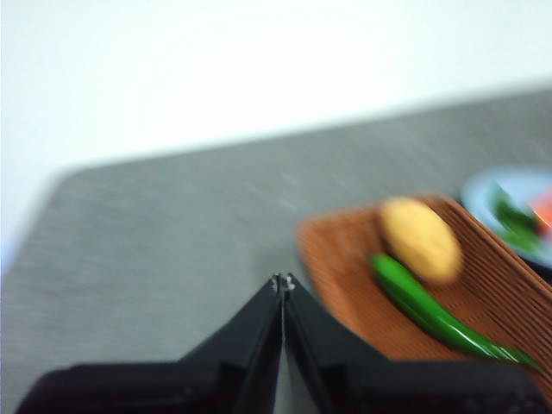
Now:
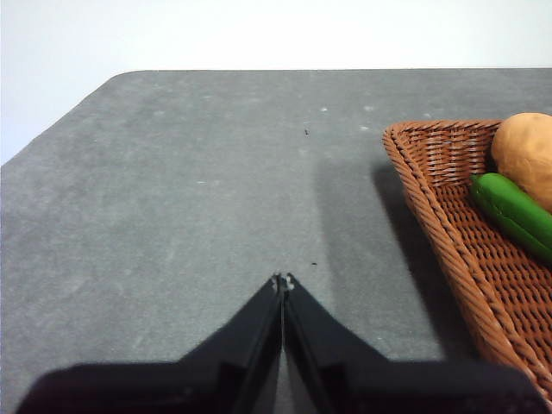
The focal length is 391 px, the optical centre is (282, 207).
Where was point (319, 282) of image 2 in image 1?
hidden
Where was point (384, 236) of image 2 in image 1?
hidden
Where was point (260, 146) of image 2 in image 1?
[203, 242]
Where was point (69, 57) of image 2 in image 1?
[11, 173]
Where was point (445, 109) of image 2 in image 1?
[353, 169]
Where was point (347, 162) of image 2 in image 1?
[277, 246]
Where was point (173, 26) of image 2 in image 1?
[105, 129]
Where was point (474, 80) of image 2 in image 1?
[376, 131]
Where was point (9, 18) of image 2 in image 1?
out of view
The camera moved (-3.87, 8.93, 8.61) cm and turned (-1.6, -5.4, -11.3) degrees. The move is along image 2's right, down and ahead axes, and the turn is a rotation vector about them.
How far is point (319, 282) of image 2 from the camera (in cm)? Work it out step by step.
In image 1: hidden, so can't triangulate
Depth by eye ≈ 28.7 cm
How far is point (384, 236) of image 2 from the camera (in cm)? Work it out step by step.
In image 1: hidden, so can't triangulate
Depth by eye ≈ 32.8 cm
